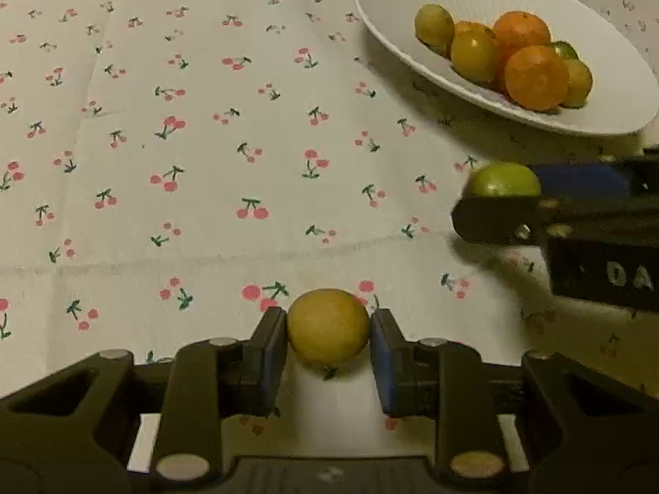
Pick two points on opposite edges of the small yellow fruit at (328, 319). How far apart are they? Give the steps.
Actual size ≈ 2.4 cm
Opposite edges: (328, 288), (328, 365)
Size in the image = 365 − 288 = 77 px
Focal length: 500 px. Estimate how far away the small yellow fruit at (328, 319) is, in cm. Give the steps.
Depth = focal length × actual size ÷ size in the image = 500 × 2.4 ÷ 77 = 15.6 cm
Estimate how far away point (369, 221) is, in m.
0.223
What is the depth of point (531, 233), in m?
0.159
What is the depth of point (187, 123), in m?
0.251
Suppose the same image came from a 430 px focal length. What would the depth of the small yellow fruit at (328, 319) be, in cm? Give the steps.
Depth = focal length × actual size ÷ size in the image = 430 × 2.4 ÷ 77 = 13.4 cm
